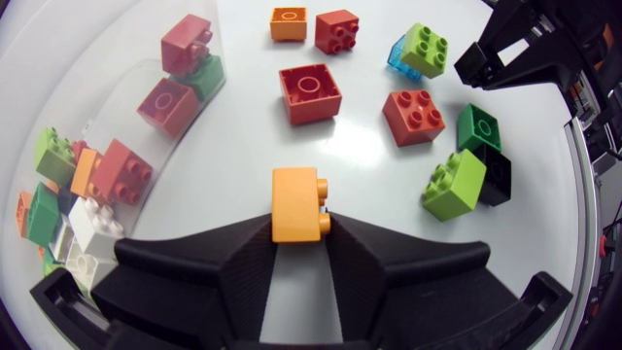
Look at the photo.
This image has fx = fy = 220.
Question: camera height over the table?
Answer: 119 mm

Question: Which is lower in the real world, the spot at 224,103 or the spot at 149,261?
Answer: the spot at 224,103

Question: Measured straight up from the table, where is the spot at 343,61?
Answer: 0 mm

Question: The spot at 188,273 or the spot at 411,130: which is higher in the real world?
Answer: the spot at 188,273

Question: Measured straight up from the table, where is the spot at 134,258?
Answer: 77 mm

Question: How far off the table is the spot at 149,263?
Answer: 77 mm

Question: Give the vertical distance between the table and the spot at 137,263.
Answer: 77 mm

